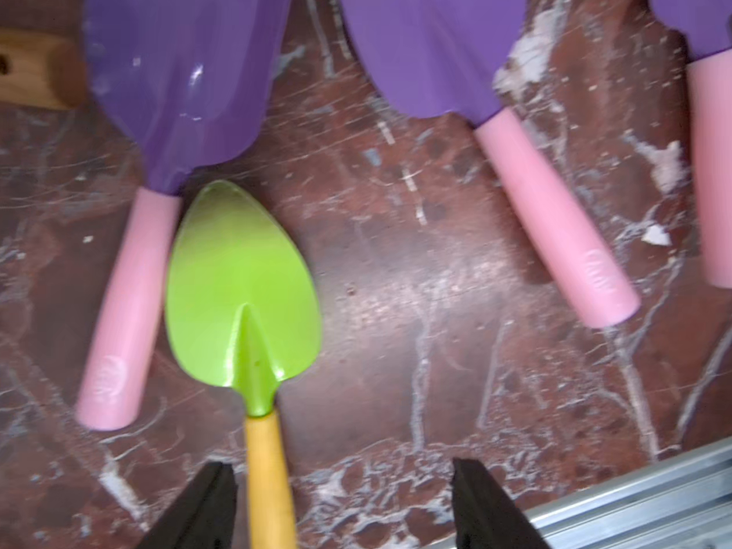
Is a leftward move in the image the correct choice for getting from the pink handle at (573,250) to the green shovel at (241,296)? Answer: yes
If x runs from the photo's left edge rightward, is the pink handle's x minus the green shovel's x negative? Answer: no
